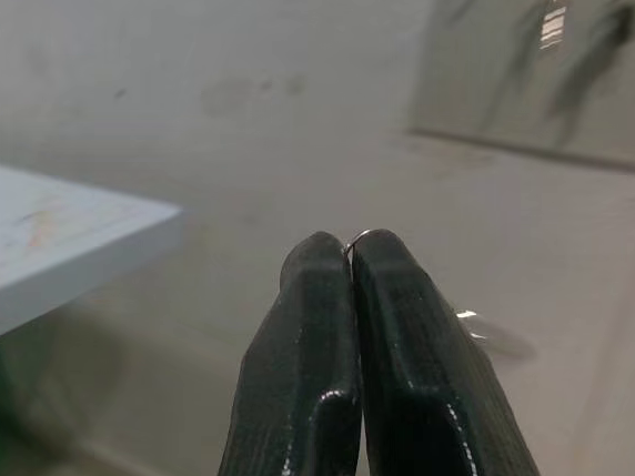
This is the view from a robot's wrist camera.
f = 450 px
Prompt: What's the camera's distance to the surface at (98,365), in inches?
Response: About 34.0 in

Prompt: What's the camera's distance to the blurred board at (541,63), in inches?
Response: About 16.8 in

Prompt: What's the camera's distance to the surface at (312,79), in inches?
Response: About 20.6 in

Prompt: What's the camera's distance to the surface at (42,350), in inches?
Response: About 35.6 in

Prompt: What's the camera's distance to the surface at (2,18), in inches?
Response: About 32.0 in

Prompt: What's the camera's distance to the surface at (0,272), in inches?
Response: About 14.0 in

